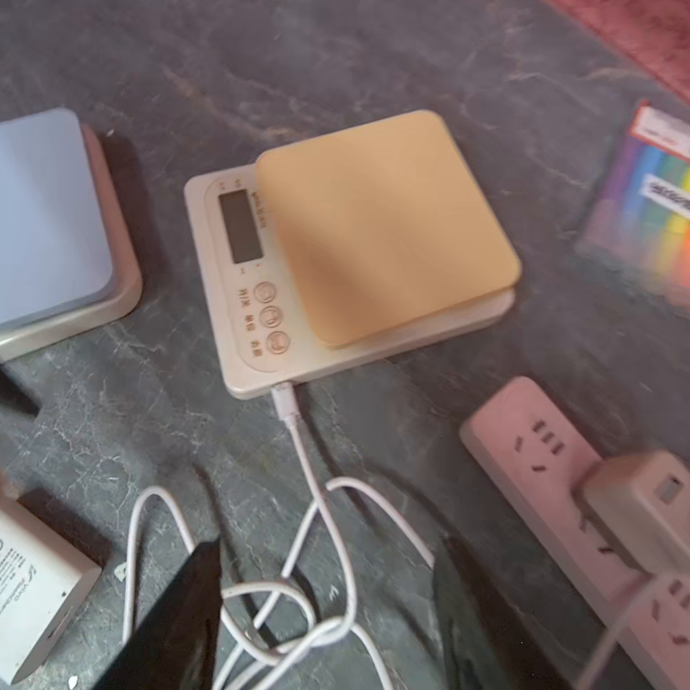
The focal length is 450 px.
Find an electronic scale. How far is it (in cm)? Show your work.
Location: (360, 259)
Edges: (205, 290), (488, 205)
Apparent span = sqrt((488 - 205)^2 + (290 - 205)^2) = 295 px
Physical span: about 17.3 cm
Depth = focal length * physical span / apparent span = 450 * 17.3 / 295 = 26.4 cm
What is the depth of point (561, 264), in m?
0.297
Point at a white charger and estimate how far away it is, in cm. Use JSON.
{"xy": [21, 584], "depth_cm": 19.3}
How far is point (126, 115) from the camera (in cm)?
32.2
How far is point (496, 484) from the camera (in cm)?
23.6
